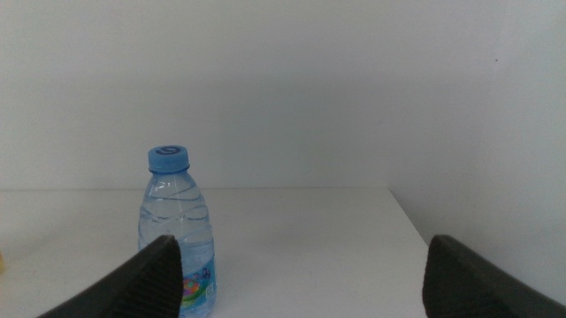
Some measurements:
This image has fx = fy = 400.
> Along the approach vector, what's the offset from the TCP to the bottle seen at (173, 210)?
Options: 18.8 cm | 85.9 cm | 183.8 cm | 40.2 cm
18.8 cm
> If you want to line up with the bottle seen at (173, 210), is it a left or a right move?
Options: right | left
left
